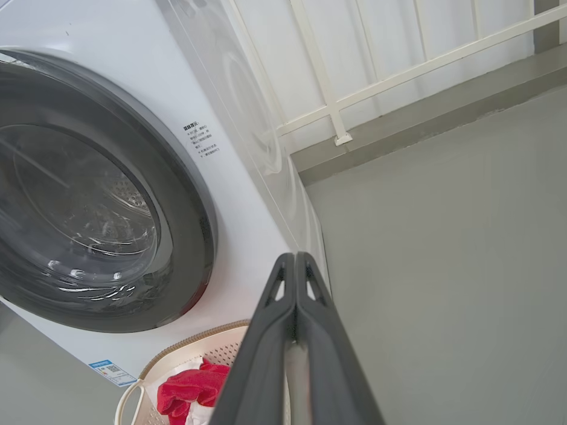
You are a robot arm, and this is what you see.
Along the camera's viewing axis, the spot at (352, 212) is 1039 mm out.
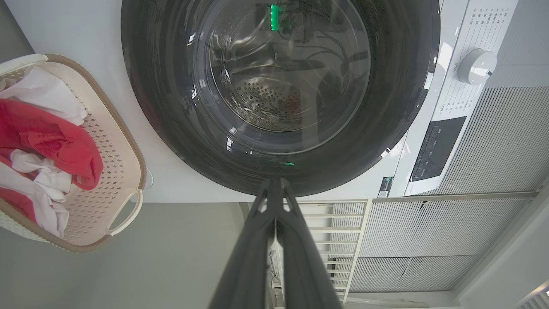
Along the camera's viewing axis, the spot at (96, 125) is 406 mm out.
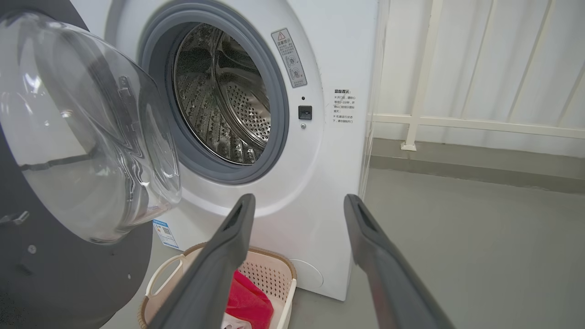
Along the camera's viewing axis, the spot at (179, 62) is 556 mm out.
